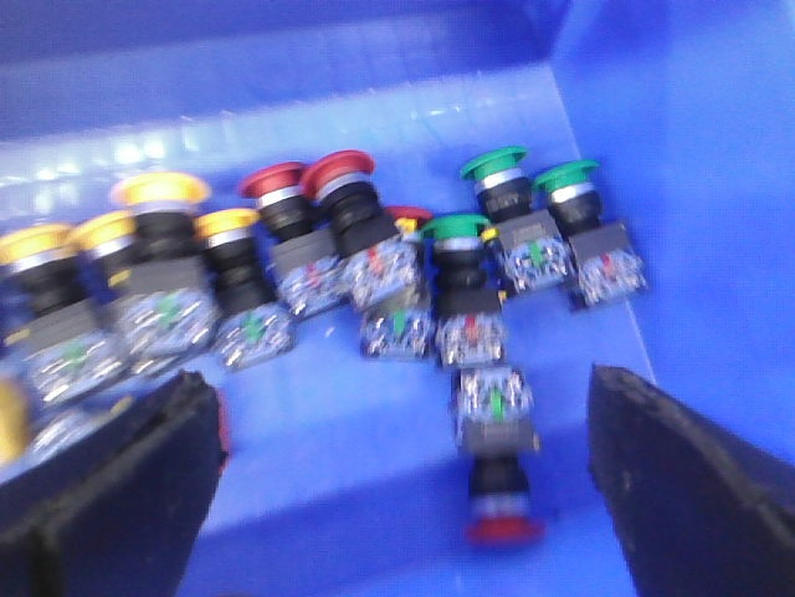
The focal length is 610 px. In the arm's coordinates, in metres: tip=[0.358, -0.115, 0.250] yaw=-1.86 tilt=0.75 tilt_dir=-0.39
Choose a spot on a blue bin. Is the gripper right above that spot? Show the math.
Blue bin: pixel (340, 500)
Spot straight below the gripper: (342, 496)
Error right in the image ≈ -0.001 m
Error up in the image ≈ -0.001 m
Image right, in the arm's axes = (cos(yaw), sin(yaw)) = (cos(-1.86), sin(-1.86)) = (-0.285, -0.958)
Image up, in the arm's axes = (-sin(yaw), cos(yaw)) = (0.958, -0.285)
Move = error right × image right + error up × image up = -0.001 × (-0.285, -0.958) + (-0.001) × (0.958, -0.285) = (-0.001, 0.001) m
Target = tip + move = (0.358, -0.115) + (-0.001, 0.001) = (0.357, -0.114) m
Length of the move = √((-0.001)² + 0.001²) = 0.001 m
Lined up (within 0.02 m)? 0.001 < 0.02, so yes
